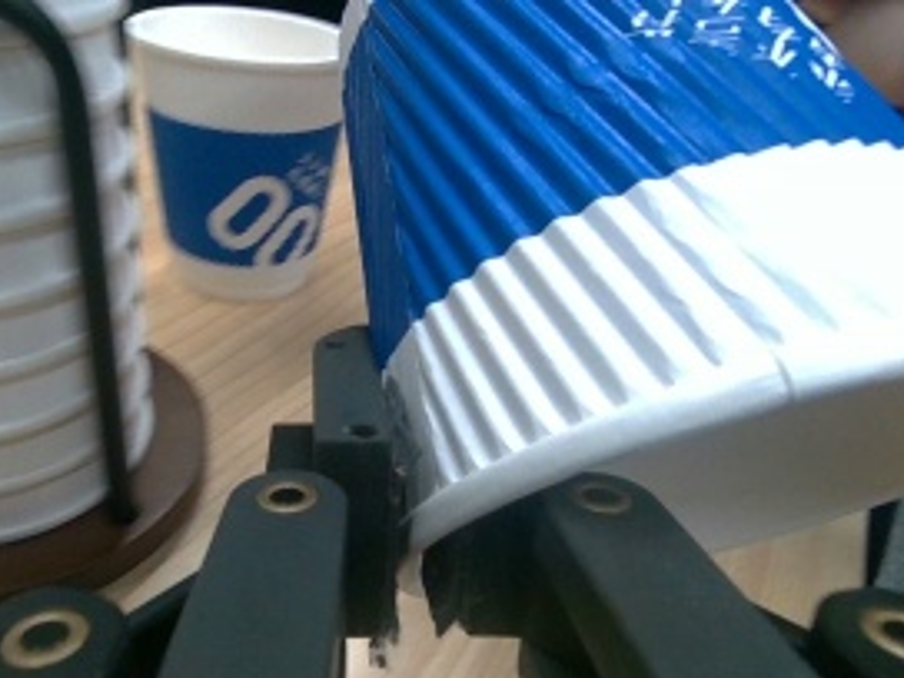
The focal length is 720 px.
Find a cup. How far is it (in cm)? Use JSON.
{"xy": [234, 64], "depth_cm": 22.2}
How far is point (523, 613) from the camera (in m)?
0.085
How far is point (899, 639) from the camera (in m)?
0.061
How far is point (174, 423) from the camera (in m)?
0.205
